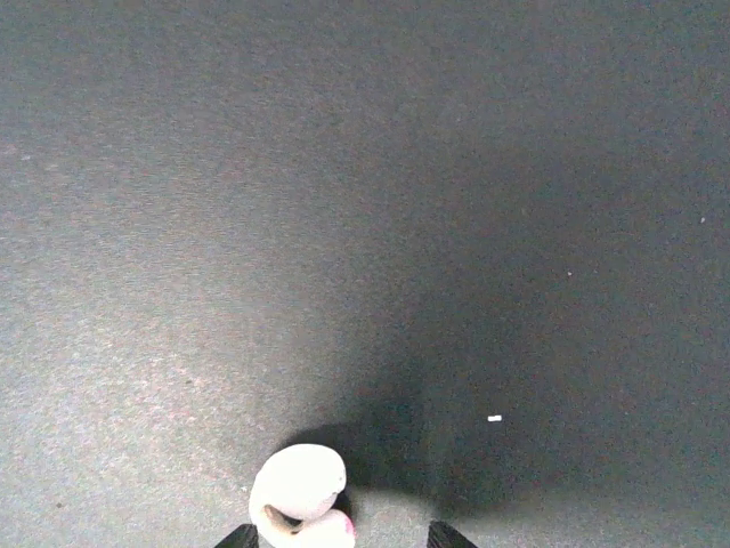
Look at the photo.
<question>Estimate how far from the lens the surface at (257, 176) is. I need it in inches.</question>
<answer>4.3 inches</answer>
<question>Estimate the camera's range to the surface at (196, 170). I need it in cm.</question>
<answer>10.9 centimeters</answer>
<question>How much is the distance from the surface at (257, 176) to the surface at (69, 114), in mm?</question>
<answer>47 millimeters</answer>
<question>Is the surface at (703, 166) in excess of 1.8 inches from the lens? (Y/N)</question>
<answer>Y</answer>
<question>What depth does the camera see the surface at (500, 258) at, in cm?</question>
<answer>10.8 centimeters</answer>
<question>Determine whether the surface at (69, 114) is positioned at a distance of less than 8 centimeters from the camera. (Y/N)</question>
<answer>N</answer>
